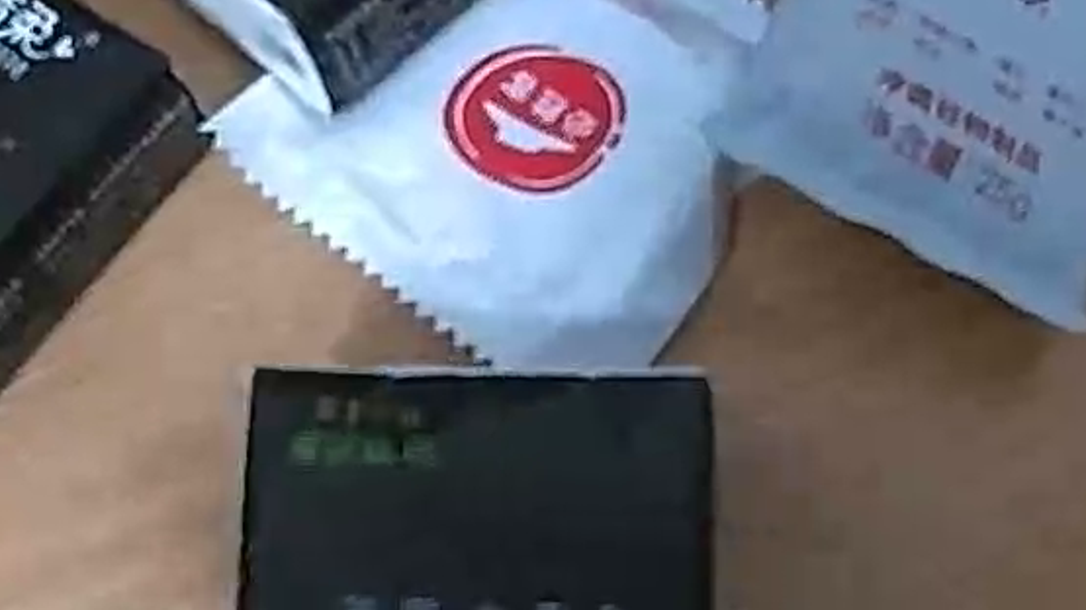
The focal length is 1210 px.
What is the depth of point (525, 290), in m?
0.139
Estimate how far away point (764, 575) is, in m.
0.129
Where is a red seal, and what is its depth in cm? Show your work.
Position in the image: (533, 116)
Edge pixels: (450, 91), (613, 145)
Apparent span = √((613 - 450)² + (145 - 91)²) = 172 px
True span ≈ 2.1 cm
Distance = focal length × true span / apparent span = 1210 × 2.1 / 172 = 14.8 cm
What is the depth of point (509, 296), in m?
0.139
